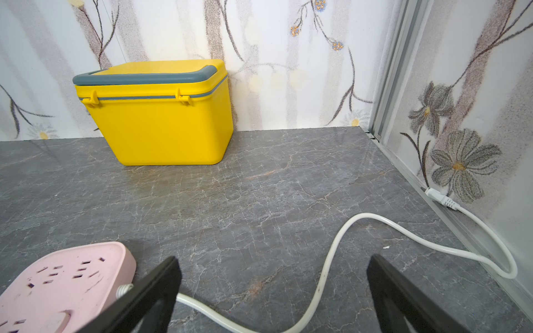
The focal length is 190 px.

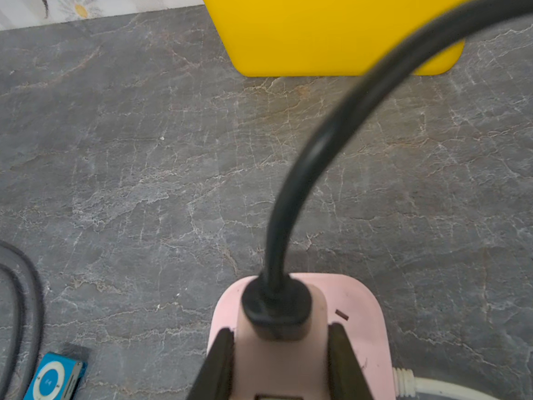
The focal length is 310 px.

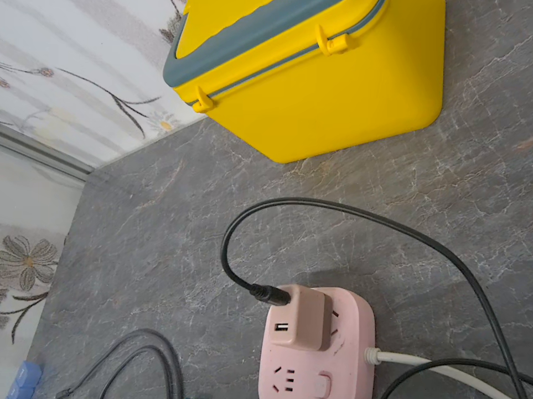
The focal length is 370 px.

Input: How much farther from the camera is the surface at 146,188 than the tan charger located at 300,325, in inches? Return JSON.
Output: {"answer_in": 16.5}
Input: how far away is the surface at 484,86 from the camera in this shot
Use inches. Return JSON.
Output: {"answer_in": 11.8}
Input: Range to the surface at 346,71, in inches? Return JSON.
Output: {"answer_in": 11.1}
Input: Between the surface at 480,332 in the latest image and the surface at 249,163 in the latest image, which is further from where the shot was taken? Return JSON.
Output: {"answer": "surface at 249,163 in the latest image"}
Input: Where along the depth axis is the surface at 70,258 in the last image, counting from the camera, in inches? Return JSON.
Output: {"answer_in": 31.2}
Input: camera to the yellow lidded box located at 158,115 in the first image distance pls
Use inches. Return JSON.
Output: {"answer_in": 12.2}
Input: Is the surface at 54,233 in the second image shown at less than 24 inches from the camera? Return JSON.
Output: {"answer": true}
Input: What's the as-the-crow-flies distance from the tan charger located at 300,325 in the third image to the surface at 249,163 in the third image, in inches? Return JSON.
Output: {"answer_in": 10.7}
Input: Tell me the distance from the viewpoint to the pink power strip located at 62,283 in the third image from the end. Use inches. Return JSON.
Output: {"answer_in": 7.0}
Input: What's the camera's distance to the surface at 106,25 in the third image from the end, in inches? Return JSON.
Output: {"answer_in": 15.8}
